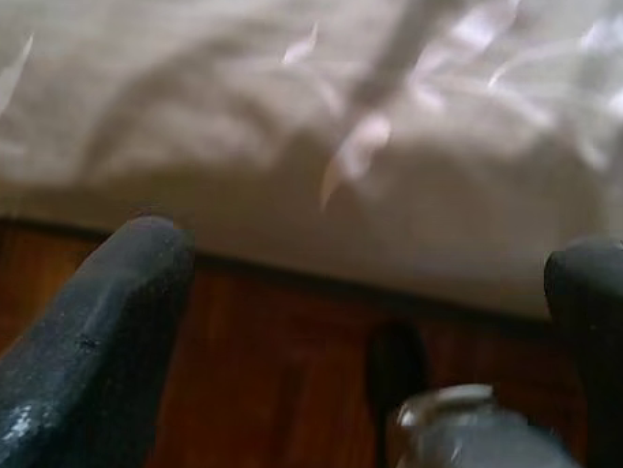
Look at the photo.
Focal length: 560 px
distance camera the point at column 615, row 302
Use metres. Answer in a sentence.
The point at column 615, row 302 appears at a camera distance of 0.08 m.
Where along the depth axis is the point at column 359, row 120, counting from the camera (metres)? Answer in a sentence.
The range from the camera to the point at column 359, row 120 is 0.25 m.
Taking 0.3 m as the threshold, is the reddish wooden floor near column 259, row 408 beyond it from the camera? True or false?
True.
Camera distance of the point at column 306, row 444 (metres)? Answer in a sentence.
The depth of the point at column 306, row 444 is 0.69 m.
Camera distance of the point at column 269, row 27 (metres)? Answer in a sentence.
The point at column 269, row 27 is at a depth of 0.25 m.
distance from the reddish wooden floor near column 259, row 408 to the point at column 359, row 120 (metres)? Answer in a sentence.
The Euclidean distance from the reddish wooden floor near column 259, row 408 to the point at column 359, row 120 measures 0.54 m.
